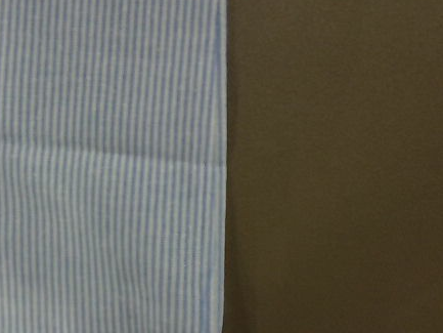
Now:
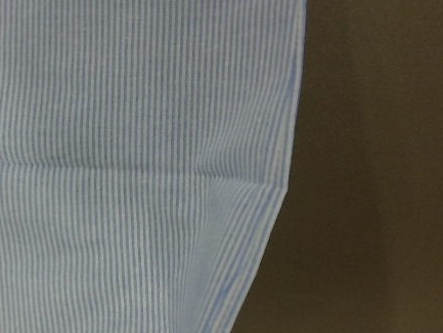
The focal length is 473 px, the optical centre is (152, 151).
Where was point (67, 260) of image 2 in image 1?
out of view
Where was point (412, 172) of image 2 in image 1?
[345, 155]
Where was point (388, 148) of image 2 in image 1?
[317, 124]
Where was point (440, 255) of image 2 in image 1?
[373, 257]
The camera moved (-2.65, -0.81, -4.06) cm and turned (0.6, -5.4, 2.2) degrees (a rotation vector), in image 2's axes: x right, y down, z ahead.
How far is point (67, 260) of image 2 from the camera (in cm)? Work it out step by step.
Same point in image 1: out of view, so can't triangulate
Depth by eye ≈ 21.1 cm
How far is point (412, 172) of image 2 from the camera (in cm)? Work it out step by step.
Same point in image 1: (345, 155)
Lens distortion: small
Corrected for the turn = (345, 155) rotated by (-0.6, 5.4, -2.2) degrees = (399, 152)
Disparity in y = 152 − 172 = -20 px
Pixels from centre = 152 − 151 = 1 px
Depth = (focal length × move down − pixels from centre × move ahead) ÷ disparity = (473 × (-0.81) − 1 × (-4.06)) ÷ (-20) = (-383.13 − (-4.06)) ÷ (-20) = -379.07 ÷ (-20) = 19.0 cm
